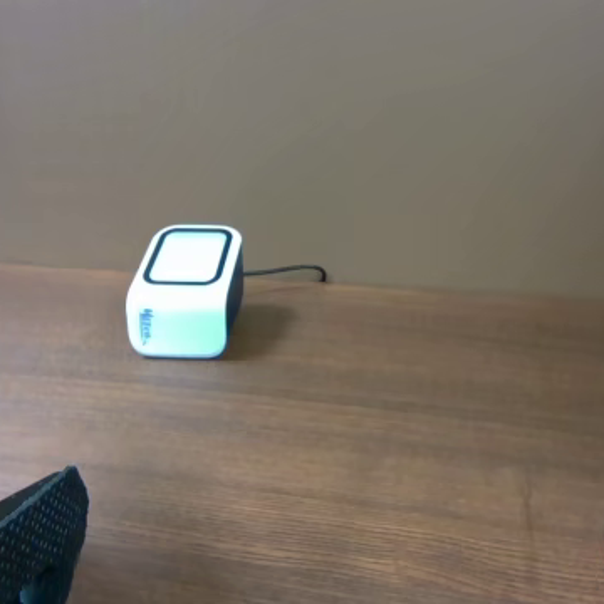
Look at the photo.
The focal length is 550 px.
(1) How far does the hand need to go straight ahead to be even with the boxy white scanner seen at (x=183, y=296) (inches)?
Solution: 14.3 inches
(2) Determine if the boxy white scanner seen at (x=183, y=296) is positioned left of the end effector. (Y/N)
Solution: Y
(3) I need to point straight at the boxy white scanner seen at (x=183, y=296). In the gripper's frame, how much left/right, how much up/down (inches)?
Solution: left 5.8 inches; down 4.9 inches
